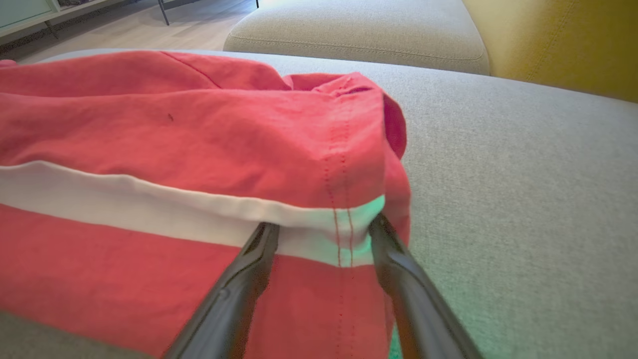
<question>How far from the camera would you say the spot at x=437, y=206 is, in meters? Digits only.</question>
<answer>0.150</answer>
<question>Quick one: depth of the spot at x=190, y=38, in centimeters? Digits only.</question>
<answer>160.8</answer>
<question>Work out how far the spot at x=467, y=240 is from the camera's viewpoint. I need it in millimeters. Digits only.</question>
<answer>136</answer>
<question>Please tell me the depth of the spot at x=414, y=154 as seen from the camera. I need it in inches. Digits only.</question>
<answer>7.1</answer>
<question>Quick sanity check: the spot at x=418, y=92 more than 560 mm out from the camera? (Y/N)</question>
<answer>N</answer>
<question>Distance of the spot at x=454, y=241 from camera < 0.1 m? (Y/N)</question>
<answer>N</answer>
